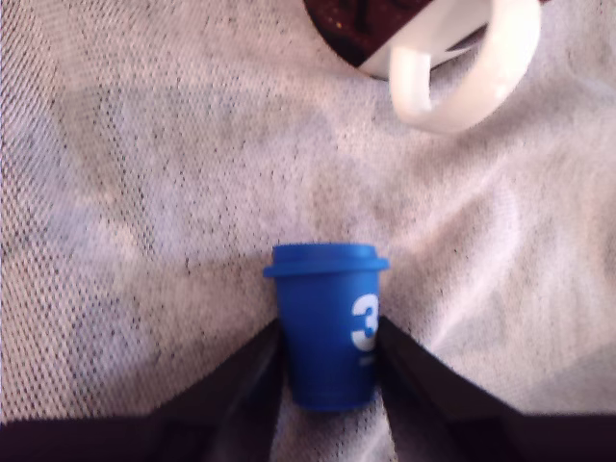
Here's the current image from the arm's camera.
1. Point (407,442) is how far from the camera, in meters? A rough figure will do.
0.10
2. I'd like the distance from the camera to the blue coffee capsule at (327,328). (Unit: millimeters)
113
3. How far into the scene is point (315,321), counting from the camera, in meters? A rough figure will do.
0.11
